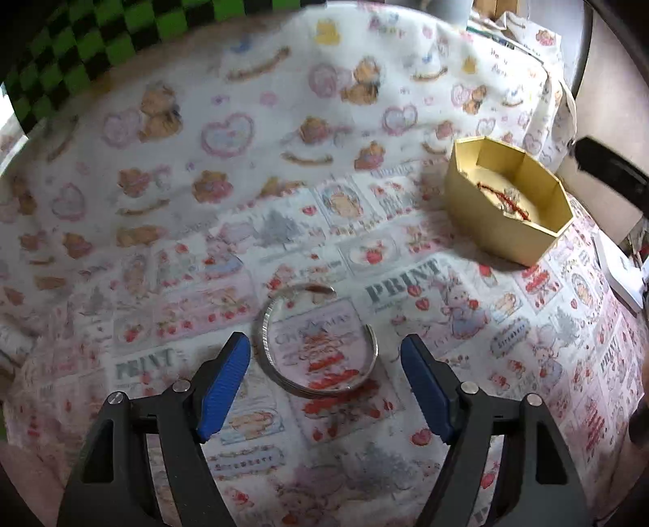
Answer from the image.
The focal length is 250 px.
Distance of the spot at column 440, row 244 from camera < 0.1 m? Reply YES or NO. NO.
Looking at this photo, what's the depth of the spot at column 179, row 181? 0.14 m.
the camera and the spot at column 304, row 237 less than 0.2 m apart? Reply YES or NO. YES.
What is the true 3D distance from the spot at column 304, row 237 to the spot at column 170, row 339? 0.11 m or so.
Of the spot at column 214, row 233 and the spot at column 162, row 184, which has the smaller depth? The spot at column 162, row 184, by the look of it.
